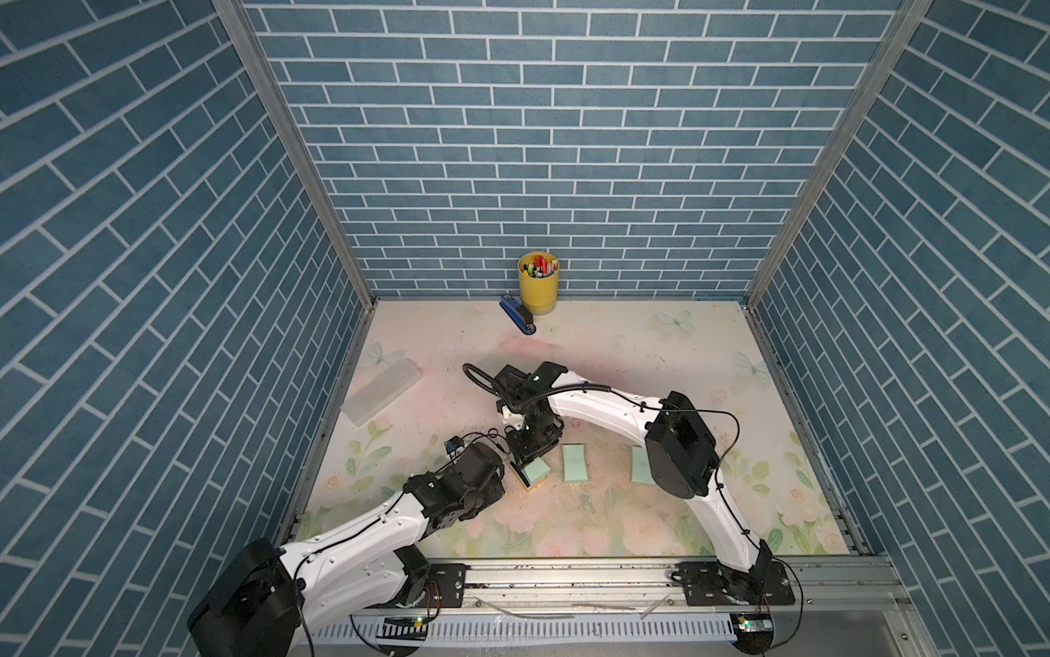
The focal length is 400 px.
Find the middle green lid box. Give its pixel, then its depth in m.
(575, 457), 0.892 m
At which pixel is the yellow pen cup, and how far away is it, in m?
(538, 271), 1.137 m
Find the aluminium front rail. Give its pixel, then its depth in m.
(512, 610), 0.732 m
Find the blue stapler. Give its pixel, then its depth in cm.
(523, 317), 113.2 cm
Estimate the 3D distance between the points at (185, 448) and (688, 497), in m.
0.763
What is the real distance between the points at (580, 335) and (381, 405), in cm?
55.3
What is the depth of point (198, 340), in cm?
65.4
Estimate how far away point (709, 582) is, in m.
0.753
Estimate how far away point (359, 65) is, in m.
0.787
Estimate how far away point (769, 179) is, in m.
0.978
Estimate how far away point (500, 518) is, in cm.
84.0
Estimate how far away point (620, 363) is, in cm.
108.6
